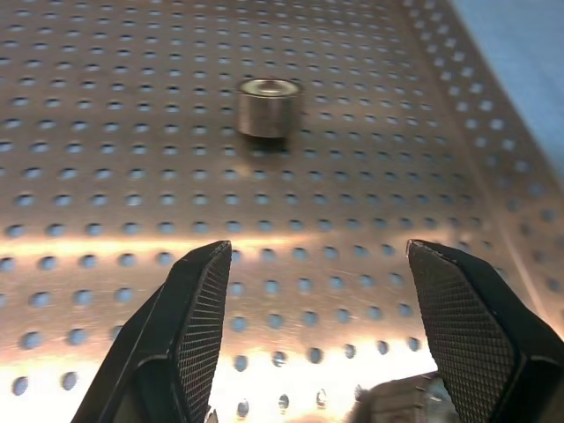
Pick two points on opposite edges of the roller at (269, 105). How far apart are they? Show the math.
Actual size ≈ 4.1 cm
Opposite edges: (268, 137), (271, 79)
Size in pixels = √((271 − 268)² + (137 − 79)²) = 58 px
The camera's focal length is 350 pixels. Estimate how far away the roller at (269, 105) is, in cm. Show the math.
Depth = focal length × actual size / size in pixels = 350 × 4.1 / 58 = 24.7 cm
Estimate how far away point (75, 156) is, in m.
0.212
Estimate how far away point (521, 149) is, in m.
0.273
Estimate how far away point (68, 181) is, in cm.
20.2
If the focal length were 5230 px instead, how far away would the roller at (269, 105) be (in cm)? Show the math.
Depth = focal length × actual size / size in pixels = 5230 × 4.1 / 58 = 369.7 cm
